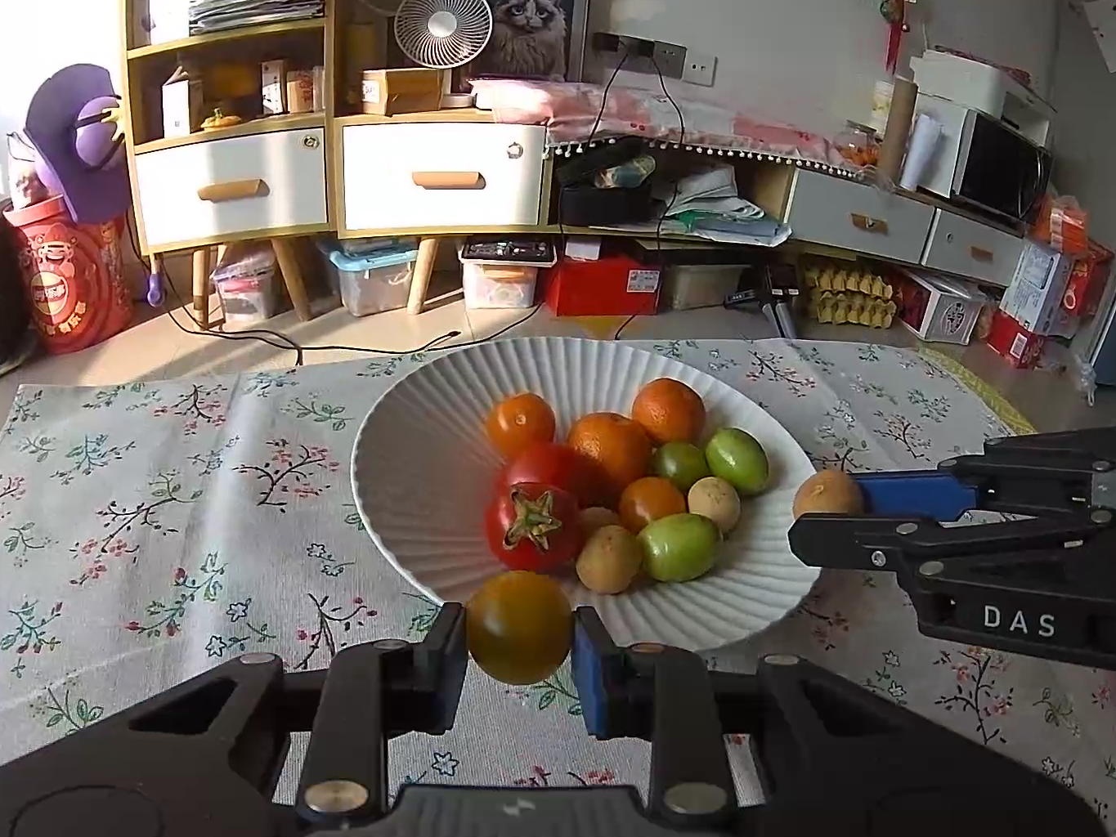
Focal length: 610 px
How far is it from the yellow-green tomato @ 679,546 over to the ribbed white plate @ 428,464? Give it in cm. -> 11.2 cm.
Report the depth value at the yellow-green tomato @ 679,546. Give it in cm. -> 22.2 cm.
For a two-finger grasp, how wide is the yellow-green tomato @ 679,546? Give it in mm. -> 30 mm.
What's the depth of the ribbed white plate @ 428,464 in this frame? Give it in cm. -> 26.4 cm.
